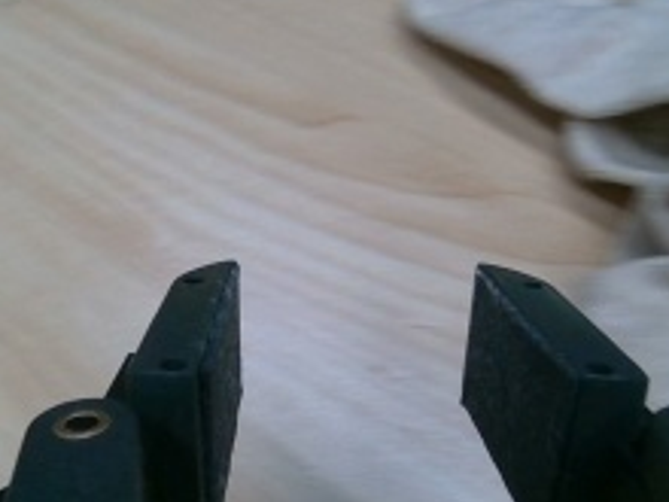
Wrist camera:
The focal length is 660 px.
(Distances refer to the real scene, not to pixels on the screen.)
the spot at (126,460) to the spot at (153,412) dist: 1.0 cm
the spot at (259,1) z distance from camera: 24.5 cm
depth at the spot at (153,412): 7.0 cm
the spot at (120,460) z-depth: 6.0 cm
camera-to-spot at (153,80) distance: 21.4 cm
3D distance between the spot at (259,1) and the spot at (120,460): 21.5 cm
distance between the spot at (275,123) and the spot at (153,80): 4.5 cm
